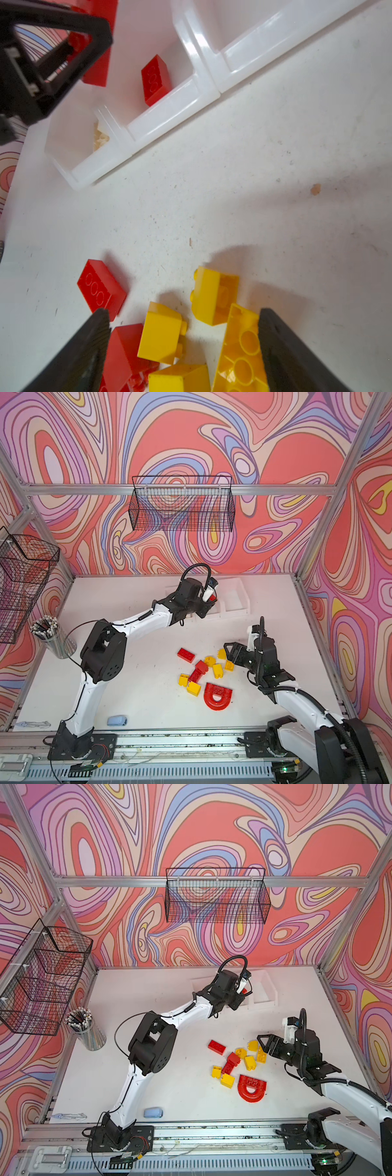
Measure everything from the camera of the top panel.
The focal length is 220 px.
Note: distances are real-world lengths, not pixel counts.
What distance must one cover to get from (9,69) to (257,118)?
18.5 centimetres

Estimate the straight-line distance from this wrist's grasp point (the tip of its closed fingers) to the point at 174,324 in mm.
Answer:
93

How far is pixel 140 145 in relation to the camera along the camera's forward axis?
0.813 ft

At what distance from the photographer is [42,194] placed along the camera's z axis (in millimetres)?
460

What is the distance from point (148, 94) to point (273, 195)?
19.9 centimetres

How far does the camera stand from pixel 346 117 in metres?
0.164

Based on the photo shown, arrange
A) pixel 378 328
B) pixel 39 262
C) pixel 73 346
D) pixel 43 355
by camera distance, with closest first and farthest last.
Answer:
pixel 73 346
pixel 378 328
pixel 43 355
pixel 39 262

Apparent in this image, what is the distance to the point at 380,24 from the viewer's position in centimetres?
16.9

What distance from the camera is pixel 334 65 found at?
0.589ft

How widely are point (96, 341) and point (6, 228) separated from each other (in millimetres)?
666

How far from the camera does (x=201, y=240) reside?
0.659ft

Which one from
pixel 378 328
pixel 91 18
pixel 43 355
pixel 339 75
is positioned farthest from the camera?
pixel 43 355

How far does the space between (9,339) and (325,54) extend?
1.908 ft

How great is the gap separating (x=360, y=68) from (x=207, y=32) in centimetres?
11.7

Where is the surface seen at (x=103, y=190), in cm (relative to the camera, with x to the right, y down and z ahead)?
(-14.1, -0.8, 32.2)

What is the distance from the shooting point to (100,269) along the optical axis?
0.246 m

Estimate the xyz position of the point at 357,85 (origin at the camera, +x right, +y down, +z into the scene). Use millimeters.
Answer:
(115, -74, 166)

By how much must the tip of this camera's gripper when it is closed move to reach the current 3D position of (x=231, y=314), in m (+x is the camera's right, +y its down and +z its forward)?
(0.030, 0.022, 0.050)

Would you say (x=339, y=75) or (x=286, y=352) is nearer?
(x=286, y=352)

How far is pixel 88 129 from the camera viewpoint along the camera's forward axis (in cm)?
35.3

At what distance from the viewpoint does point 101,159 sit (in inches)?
10.74

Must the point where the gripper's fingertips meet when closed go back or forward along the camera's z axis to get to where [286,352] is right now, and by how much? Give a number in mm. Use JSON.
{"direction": "back", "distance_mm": 21}

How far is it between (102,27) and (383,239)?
22.3 centimetres

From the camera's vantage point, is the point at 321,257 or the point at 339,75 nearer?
the point at 321,257

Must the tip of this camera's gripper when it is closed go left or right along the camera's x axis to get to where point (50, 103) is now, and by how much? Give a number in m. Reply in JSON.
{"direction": "left", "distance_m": 0.096}

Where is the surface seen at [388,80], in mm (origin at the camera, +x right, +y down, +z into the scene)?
(128, -73, 156)

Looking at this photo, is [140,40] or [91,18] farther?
[140,40]
